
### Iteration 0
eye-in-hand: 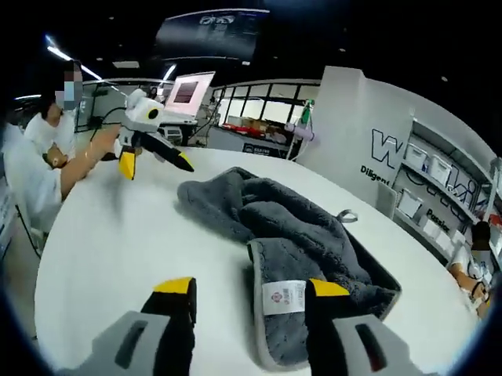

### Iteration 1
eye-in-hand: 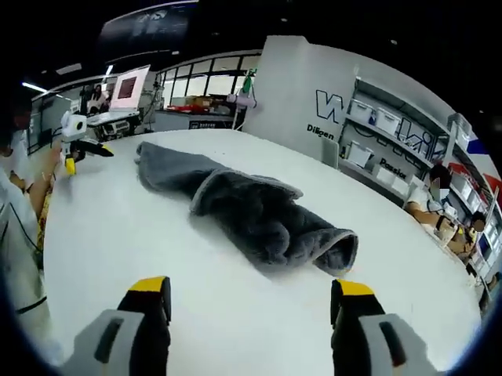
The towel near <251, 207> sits 0.23 metres from the camera.
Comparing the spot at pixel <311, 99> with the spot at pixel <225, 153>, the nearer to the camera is the spot at pixel <225, 153>.
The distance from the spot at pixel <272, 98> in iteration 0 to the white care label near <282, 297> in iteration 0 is 4.72 metres.
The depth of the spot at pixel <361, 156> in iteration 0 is 2.02 metres.
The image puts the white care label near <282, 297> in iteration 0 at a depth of 0.12 metres.
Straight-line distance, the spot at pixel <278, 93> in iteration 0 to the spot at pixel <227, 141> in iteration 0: 2.49 metres.
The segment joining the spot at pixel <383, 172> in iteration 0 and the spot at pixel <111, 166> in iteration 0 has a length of 2.75 metres.
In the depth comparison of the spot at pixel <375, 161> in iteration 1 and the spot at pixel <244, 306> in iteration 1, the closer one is the spot at pixel <244, 306> in iteration 1.
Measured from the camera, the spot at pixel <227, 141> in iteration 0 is 2.46 metres away.
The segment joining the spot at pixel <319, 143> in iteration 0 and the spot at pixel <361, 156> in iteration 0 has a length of 0.73 metres.
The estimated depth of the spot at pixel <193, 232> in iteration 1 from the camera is 0.24 metres.
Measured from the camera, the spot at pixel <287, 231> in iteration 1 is 0.21 metres away.
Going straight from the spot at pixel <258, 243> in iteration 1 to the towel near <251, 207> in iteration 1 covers 0.05 metres.
